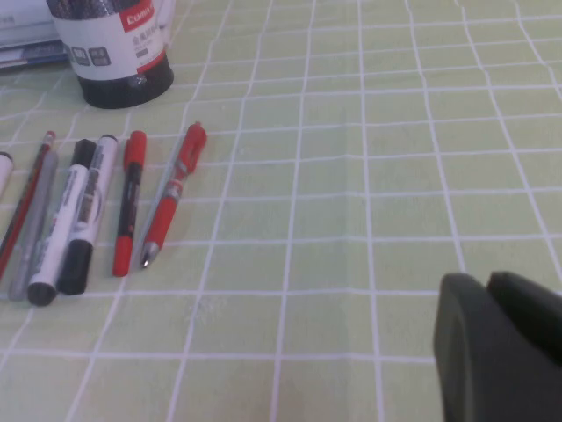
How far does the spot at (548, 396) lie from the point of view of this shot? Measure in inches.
2.6
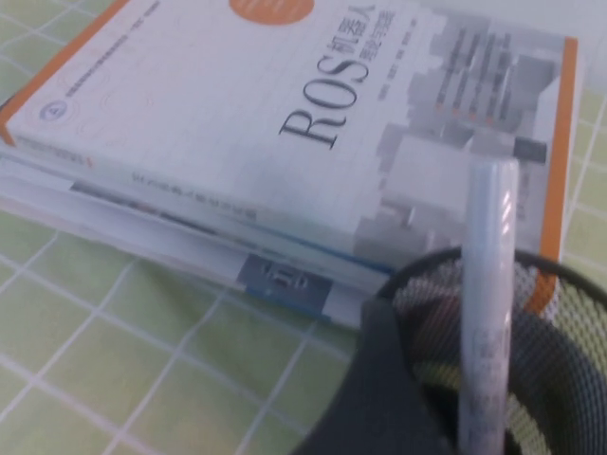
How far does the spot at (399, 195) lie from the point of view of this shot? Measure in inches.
10.0
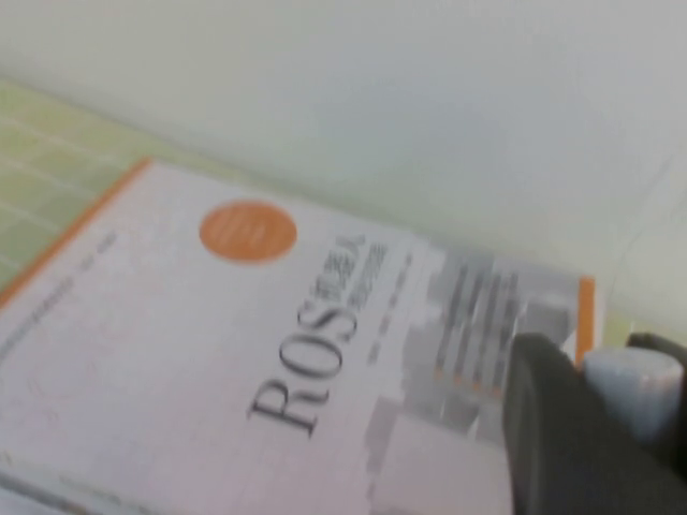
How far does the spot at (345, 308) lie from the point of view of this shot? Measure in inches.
12.0
